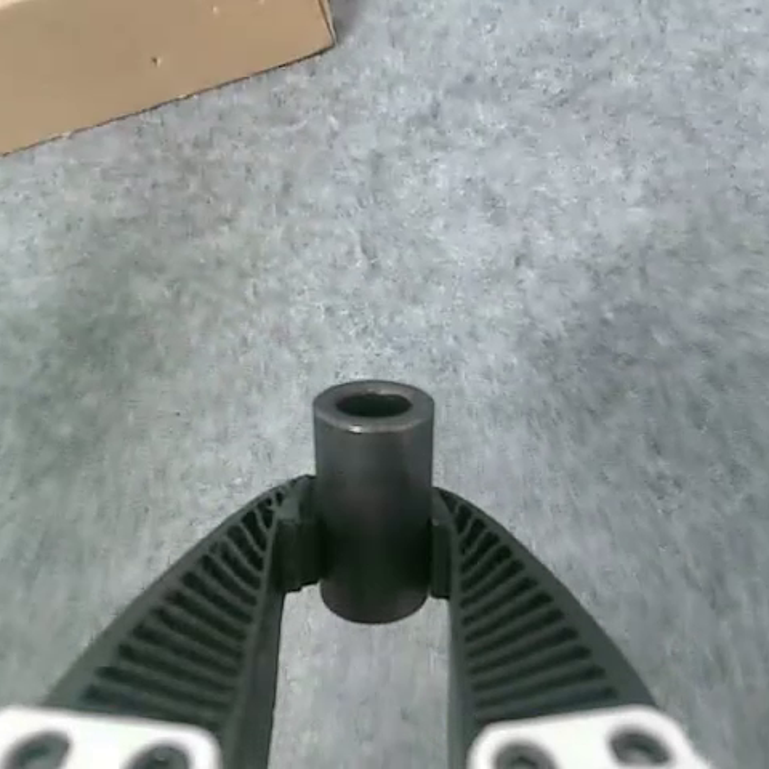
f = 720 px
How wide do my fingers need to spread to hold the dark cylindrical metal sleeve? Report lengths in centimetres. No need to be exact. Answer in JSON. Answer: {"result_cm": 2}
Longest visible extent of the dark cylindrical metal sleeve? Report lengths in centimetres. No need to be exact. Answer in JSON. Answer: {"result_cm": 4}
